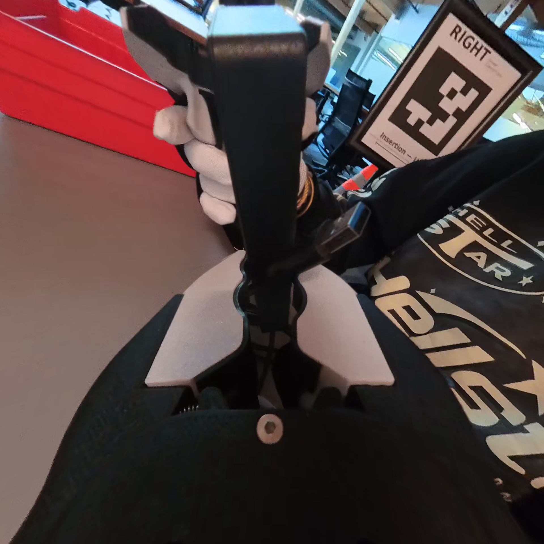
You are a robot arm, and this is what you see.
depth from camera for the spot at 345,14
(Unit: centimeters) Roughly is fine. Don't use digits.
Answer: Four hundred eighty-two centimetres.
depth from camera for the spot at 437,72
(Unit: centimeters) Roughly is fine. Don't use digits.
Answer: Forty-eight centimetres.
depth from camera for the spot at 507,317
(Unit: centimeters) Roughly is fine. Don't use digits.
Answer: Twenty-three centimetres.
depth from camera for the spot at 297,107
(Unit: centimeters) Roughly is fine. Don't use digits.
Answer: Six centimetres.
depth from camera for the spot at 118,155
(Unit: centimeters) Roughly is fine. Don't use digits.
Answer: Thirty-two centimetres.
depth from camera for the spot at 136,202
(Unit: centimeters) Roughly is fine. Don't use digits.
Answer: Twenty-seven centimetres.
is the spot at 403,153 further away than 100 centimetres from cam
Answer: No.
